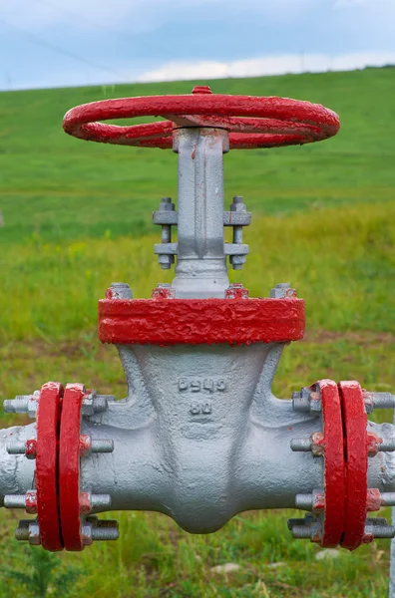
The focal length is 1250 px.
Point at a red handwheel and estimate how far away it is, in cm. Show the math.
Location: (204, 112)
Edge pixels: (65, 118), (338, 120)
Apparent span = sqrt((338 - 65)^2 + (120 - 118)^2) = 273 px
Actual span: about 29.8 cm
Depth = focal length * actual span / apparent span = 1250 * 29.8 / 273 = 136.4 cm
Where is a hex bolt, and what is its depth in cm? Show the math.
Location: (237, 232)
Edge pixels: (236, 269), (238, 195)
Apparent span = sqrt((238 - 236)^2 + (269 - 195)^2) = 74 px
Actual span: about 8.5 cm
Depth = focal length * actual span / apparent span = 1250 * 8.5 / 74 = 143.6 cm
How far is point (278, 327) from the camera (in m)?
1.325
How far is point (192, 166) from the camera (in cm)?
139.2
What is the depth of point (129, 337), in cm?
132.1
